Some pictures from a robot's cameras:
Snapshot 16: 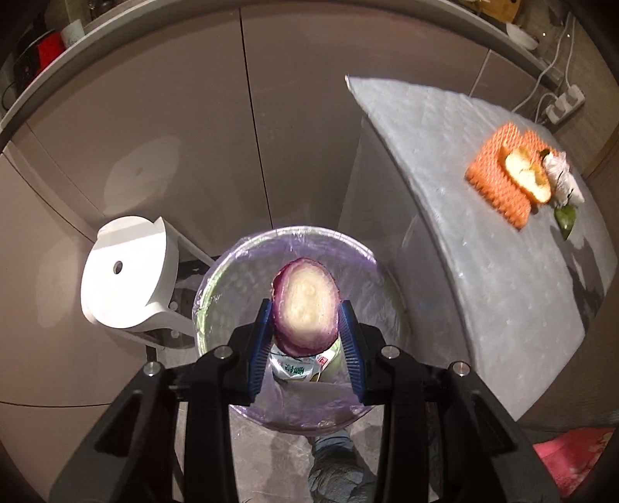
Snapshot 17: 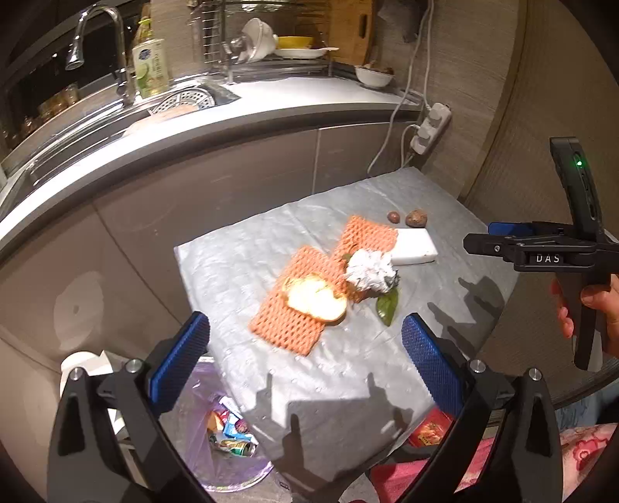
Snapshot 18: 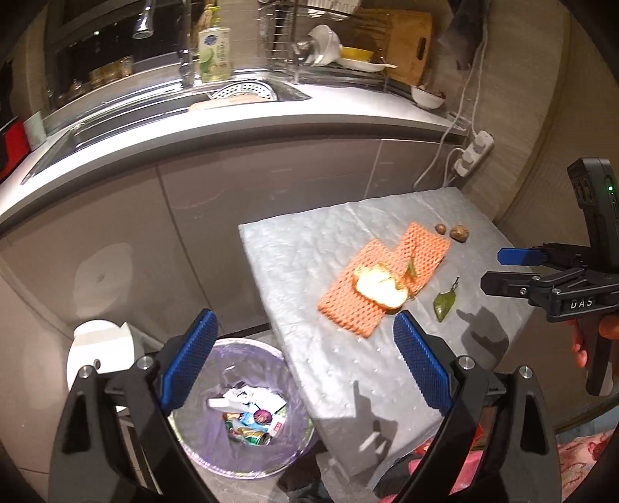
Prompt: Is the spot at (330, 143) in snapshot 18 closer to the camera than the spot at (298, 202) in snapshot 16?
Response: yes

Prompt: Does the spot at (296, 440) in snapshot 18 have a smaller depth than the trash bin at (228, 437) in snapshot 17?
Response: yes

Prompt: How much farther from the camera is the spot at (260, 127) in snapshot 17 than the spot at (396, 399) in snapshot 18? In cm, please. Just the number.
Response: 15.0

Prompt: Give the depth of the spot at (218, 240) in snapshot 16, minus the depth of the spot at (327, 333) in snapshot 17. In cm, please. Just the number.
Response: 43.6

